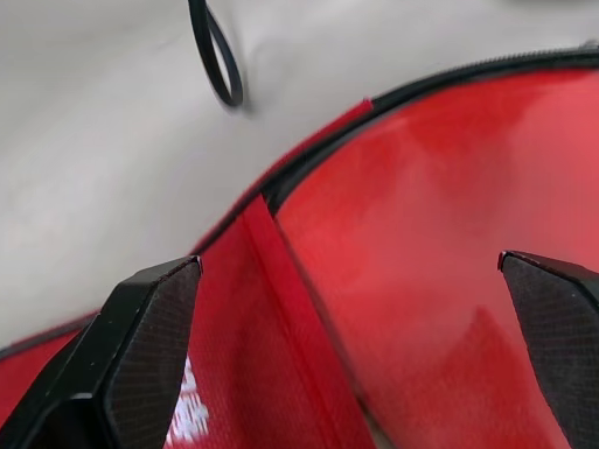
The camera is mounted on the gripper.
distance camera to point (287, 181): 155 millimeters
point (325, 186) depth (from camera): 149 millimeters
depth reading for point (328, 193): 147 millimeters
point (267, 408) distance from lens: 117 millimeters
straight-line distance point (267, 408) to point (287, 181): 73 millimeters
